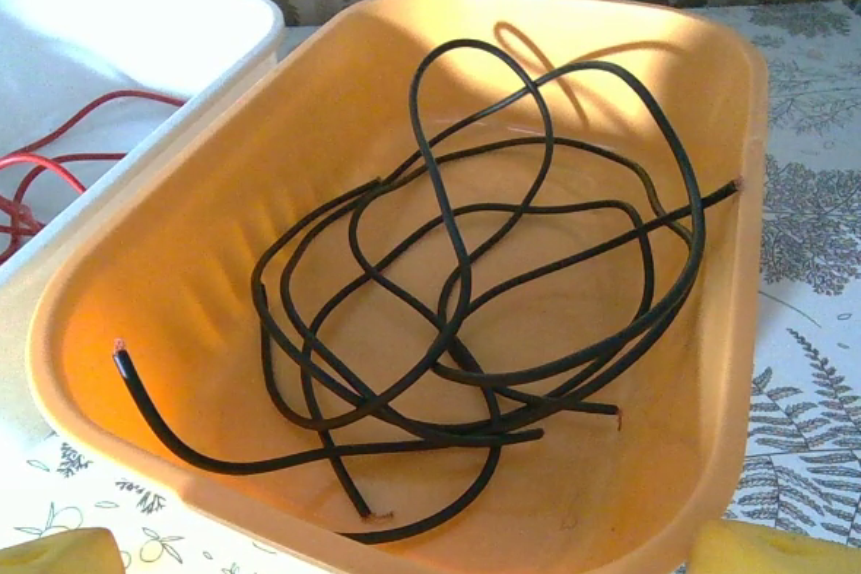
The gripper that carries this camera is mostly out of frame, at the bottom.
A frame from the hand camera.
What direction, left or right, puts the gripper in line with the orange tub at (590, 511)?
right
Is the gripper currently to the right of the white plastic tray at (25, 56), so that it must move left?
yes
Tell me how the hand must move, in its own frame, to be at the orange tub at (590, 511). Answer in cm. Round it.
right: 5; down: 4; forward: 6
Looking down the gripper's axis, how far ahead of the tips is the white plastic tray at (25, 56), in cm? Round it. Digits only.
25
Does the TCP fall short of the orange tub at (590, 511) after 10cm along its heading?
no
